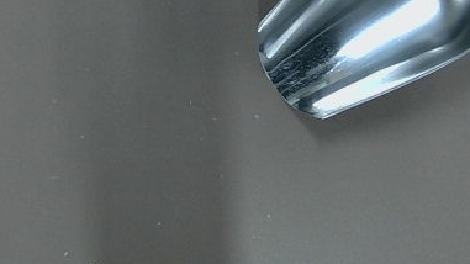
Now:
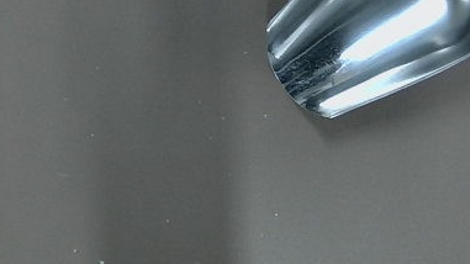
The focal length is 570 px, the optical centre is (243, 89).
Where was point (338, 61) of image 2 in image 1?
[330, 60]
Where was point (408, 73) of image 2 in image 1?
[401, 73]
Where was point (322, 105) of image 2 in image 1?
[315, 105]
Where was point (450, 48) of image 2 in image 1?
[443, 48]
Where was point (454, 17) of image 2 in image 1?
[447, 17]
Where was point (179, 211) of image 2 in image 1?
[171, 213]
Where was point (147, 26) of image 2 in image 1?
[137, 26]
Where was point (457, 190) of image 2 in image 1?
[450, 191]
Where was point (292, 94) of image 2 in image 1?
[285, 95]
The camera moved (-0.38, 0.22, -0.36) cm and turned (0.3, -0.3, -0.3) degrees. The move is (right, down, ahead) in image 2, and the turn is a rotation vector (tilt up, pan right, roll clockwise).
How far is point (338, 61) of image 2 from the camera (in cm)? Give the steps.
In image 1: (330, 60)
Lens distortion: small
Without the rotation = (330, 60) rotated by (-0.3, 0.3, 0.3) degrees = (333, 63)
Disparity in x = 333 - 338 = -5 px, too small to triangulate
Depth ≈ 35.4 cm
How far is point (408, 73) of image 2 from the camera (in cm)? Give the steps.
In image 1: (401, 73)
Lens distortion: small
Without the rotation = (401, 73) rotated by (-0.3, 0.3, 0.3) degrees = (404, 77)
Disparity in x = 404 - 408 = -4 px, too small to triangulate
Depth ≈ 34.5 cm
